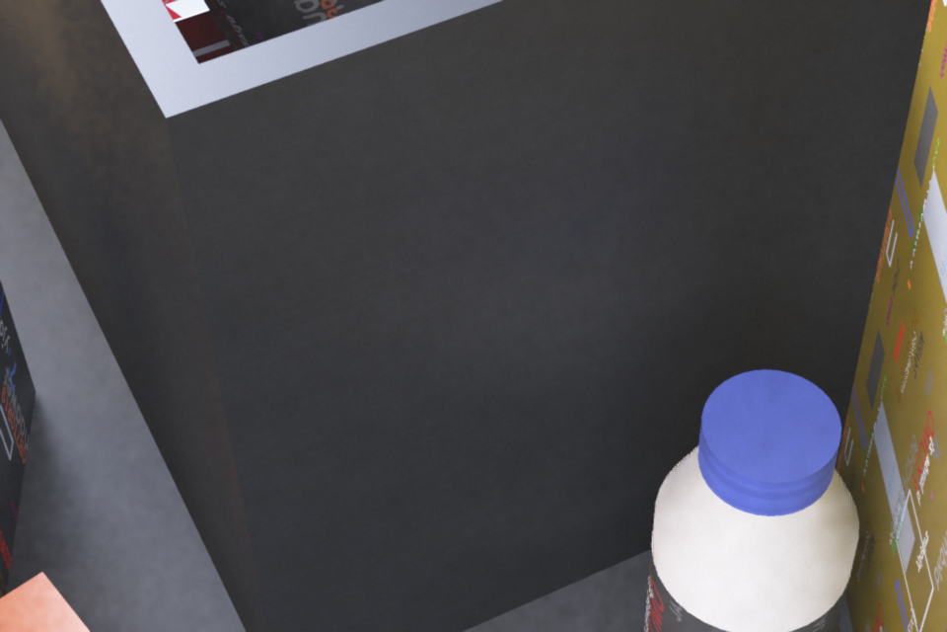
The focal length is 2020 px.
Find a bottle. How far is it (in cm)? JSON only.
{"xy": [755, 515], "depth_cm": 43.9}
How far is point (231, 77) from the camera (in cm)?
36.5
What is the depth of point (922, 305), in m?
0.412
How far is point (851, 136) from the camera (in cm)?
46.0
